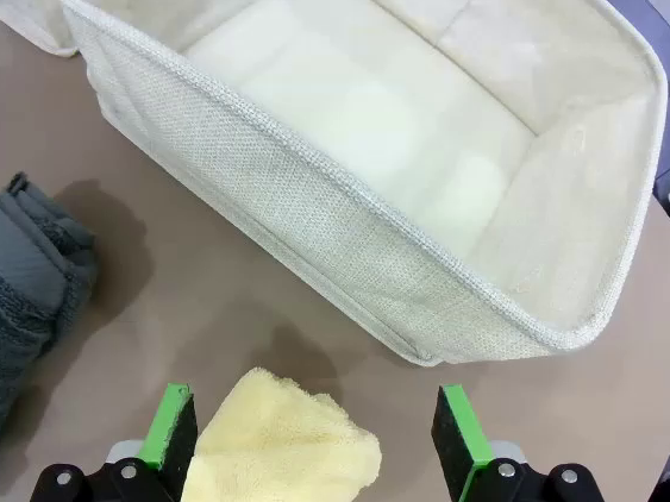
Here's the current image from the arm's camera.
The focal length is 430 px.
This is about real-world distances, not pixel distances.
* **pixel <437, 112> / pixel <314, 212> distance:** 16.9 cm
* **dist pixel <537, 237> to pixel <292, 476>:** 17.5 cm
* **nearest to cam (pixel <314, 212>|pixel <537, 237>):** pixel <314, 212>
